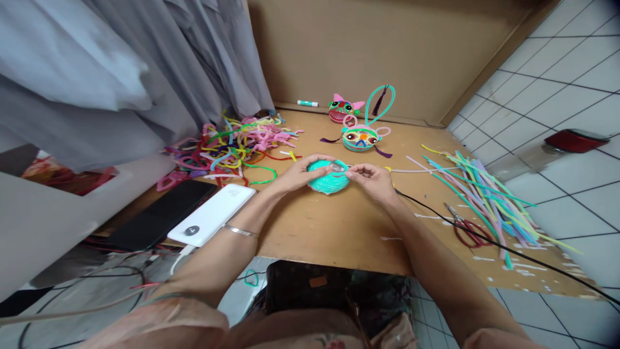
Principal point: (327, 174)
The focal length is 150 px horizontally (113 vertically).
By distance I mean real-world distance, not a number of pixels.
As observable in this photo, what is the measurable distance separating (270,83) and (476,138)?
956mm

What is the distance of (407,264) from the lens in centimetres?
26.2

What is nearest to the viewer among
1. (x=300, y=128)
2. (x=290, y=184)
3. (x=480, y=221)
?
(x=290, y=184)

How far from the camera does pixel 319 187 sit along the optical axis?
31.0 cm

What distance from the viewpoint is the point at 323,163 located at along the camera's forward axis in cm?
30.8

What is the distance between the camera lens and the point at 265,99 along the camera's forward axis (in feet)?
1.861

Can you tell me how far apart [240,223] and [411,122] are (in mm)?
845

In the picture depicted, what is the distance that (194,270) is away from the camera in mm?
195

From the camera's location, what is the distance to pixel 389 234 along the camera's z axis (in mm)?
304

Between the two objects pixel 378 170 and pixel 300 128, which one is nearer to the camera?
pixel 378 170

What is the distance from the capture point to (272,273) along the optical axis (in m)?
0.374

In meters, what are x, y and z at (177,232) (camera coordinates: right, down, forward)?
(-0.246, 0.126, 0.248)

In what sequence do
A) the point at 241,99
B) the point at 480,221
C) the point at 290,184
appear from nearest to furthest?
the point at 290,184 < the point at 480,221 < the point at 241,99

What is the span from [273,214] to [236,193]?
0.095 meters

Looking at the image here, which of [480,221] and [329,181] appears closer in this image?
[329,181]

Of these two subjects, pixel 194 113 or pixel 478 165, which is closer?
pixel 194 113

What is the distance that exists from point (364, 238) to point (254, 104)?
0.565 m

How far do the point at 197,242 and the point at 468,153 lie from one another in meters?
0.839

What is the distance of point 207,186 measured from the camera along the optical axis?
33.9cm

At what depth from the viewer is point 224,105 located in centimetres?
47.5

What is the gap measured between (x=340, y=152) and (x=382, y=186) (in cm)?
28.2

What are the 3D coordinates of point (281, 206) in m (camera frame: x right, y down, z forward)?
(-0.101, 0.091, 0.331)

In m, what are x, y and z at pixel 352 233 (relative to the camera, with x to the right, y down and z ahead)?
(0.049, 0.153, 0.300)
